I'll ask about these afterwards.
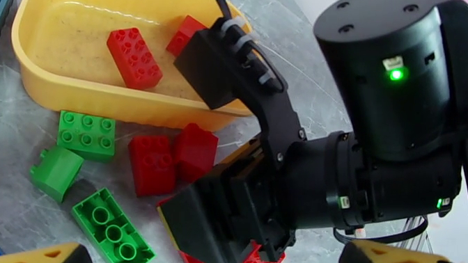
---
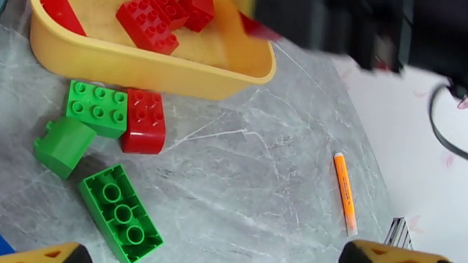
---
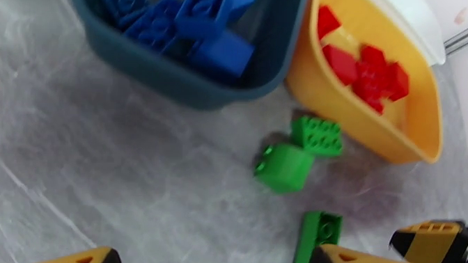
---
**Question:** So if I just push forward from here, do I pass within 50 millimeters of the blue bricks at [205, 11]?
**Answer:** No

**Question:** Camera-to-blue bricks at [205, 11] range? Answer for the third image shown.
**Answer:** The depth is 201 millimeters.

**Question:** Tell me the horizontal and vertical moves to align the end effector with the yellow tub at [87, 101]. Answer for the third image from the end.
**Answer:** About 100 millimeters left and 1 millimeter up.

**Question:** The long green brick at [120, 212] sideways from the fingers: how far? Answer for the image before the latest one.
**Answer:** 69 millimeters left, roughly.

